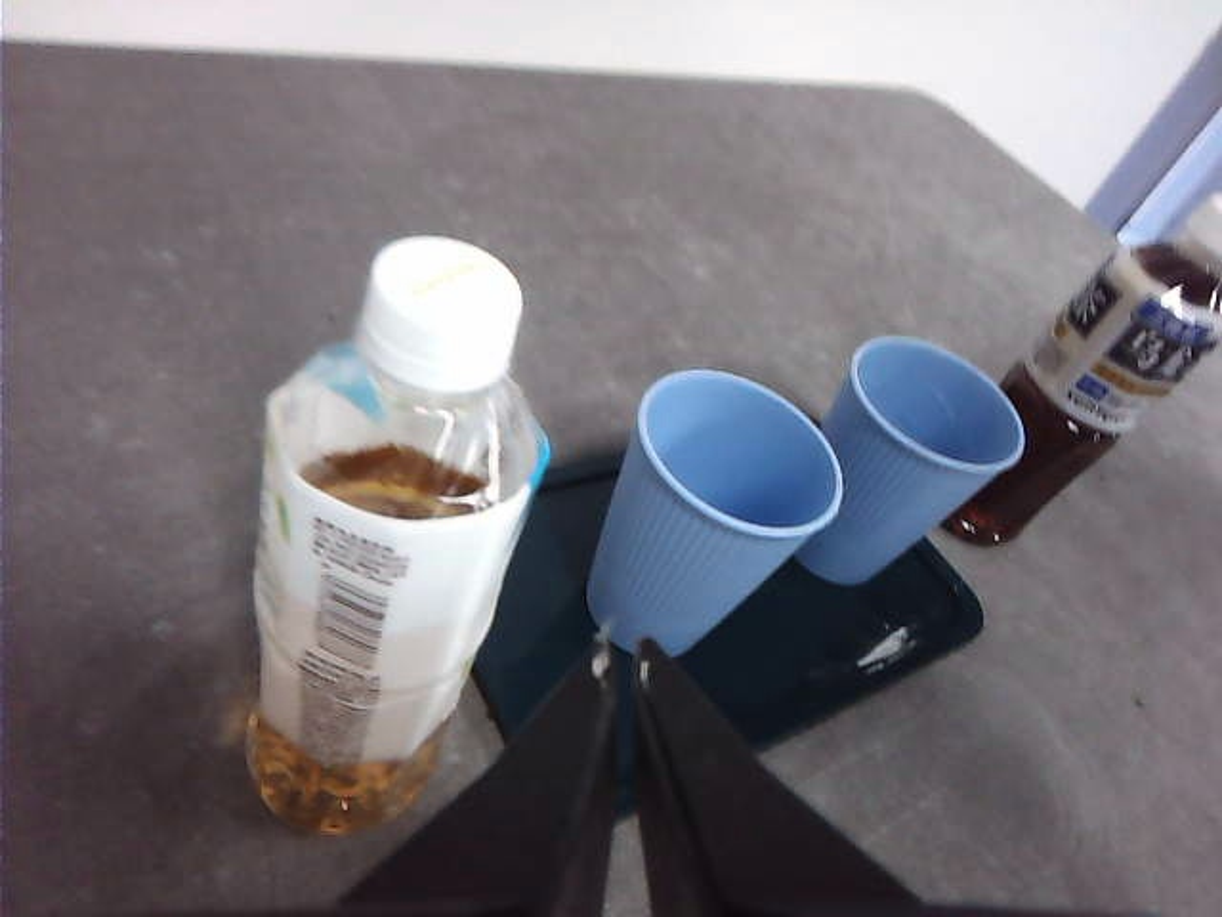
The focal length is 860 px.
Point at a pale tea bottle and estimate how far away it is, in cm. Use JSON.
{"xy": [392, 537], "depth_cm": 18.2}
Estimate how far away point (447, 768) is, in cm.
32.4
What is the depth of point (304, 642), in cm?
21.6
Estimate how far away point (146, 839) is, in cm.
27.8
